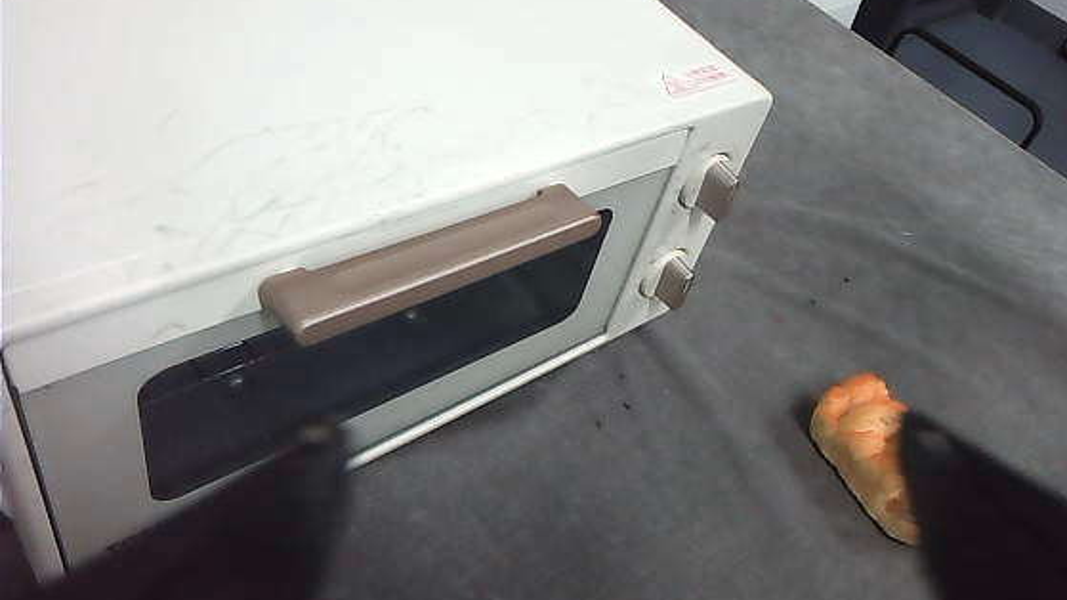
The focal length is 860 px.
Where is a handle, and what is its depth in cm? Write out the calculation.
Location: (434, 266)
Opposite edges: (274, 316), (596, 212)
Apparent size = sqrt((596 - 274)^2 + (316 - 212)^2) = 338 px
Real size: about 13.4 cm
Depth = focal length * real size / apparent size = 860 * 13.4 / 338 = 34.1 cm
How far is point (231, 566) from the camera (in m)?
0.090
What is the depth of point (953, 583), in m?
0.101
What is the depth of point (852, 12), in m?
1.758
